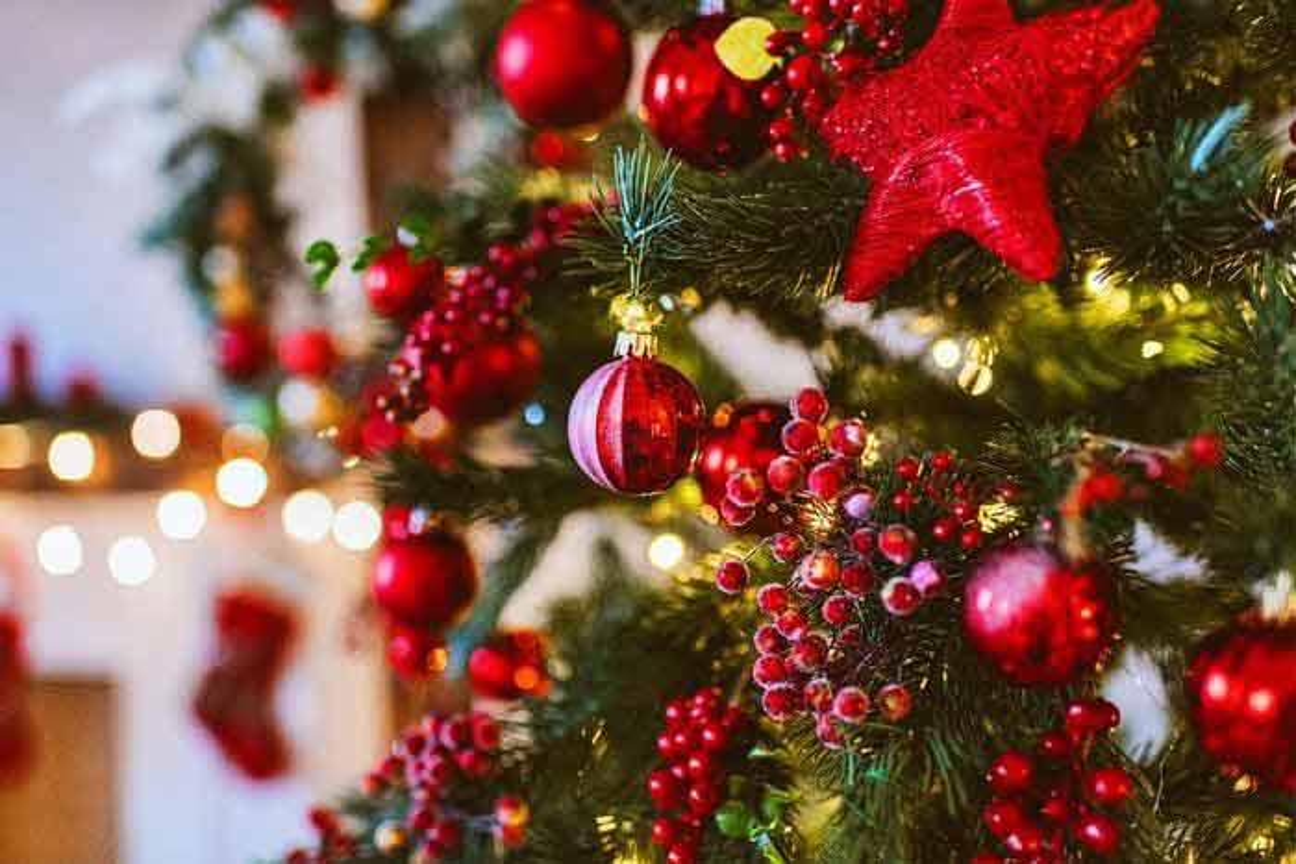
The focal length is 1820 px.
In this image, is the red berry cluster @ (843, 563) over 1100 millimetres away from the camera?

no

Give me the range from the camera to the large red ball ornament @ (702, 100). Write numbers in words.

seven hundred ninety-three millimetres

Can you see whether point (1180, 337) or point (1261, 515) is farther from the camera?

point (1180, 337)

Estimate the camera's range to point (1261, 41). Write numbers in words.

seven hundred sixty millimetres

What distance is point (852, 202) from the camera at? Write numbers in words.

seven hundred sixty-seven millimetres

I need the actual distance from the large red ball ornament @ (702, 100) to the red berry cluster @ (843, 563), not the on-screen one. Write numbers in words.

two hundred eighteen millimetres

